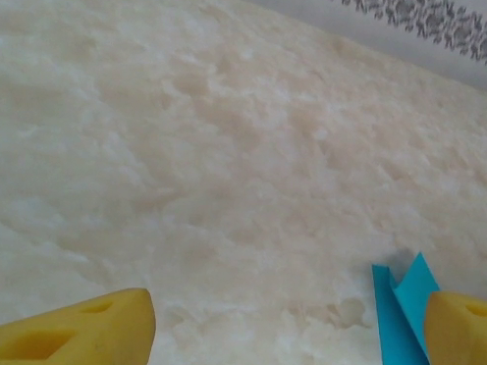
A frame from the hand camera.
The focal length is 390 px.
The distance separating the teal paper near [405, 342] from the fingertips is 0.29 m.
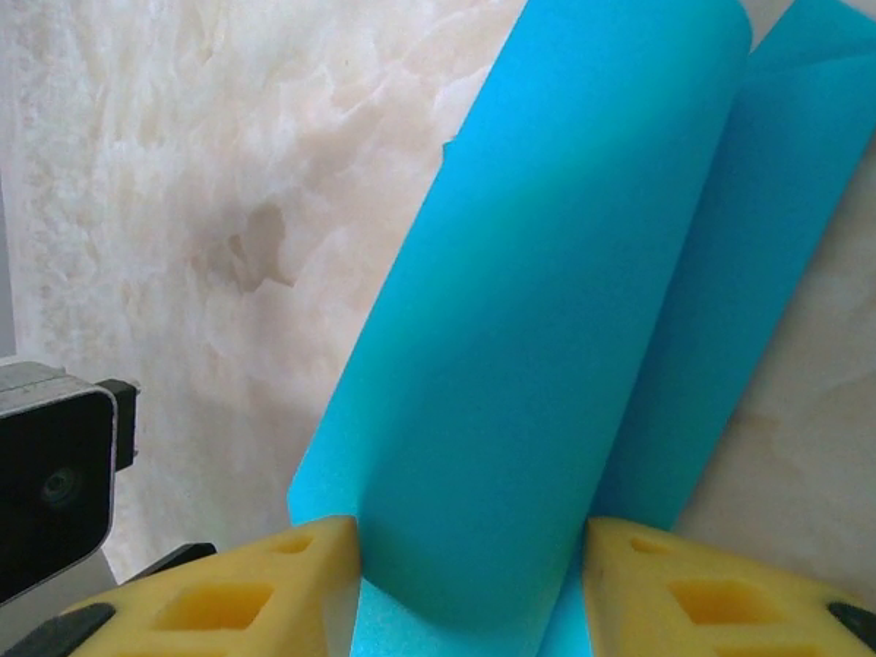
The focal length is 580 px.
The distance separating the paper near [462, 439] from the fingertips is 0.02 m.
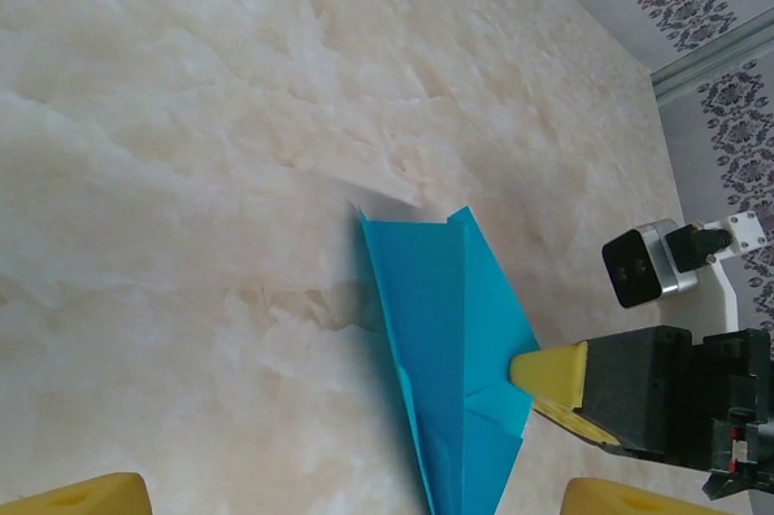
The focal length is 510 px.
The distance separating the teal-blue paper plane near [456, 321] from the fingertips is 0.15 m.
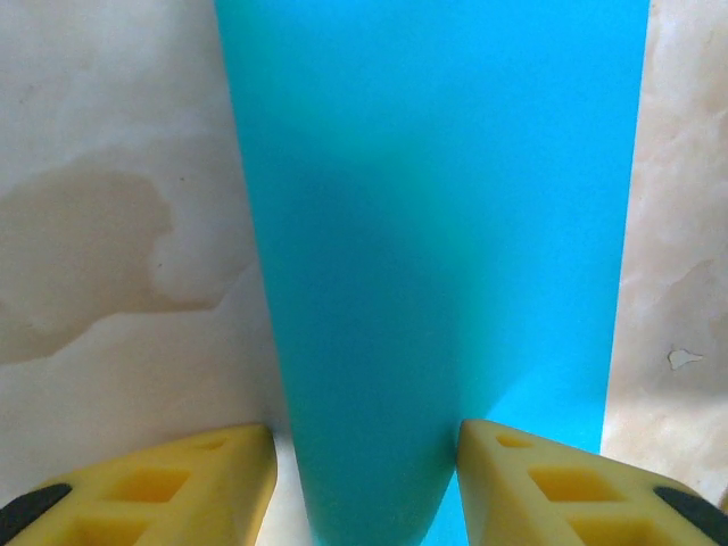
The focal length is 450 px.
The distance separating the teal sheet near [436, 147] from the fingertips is 0.06 m.
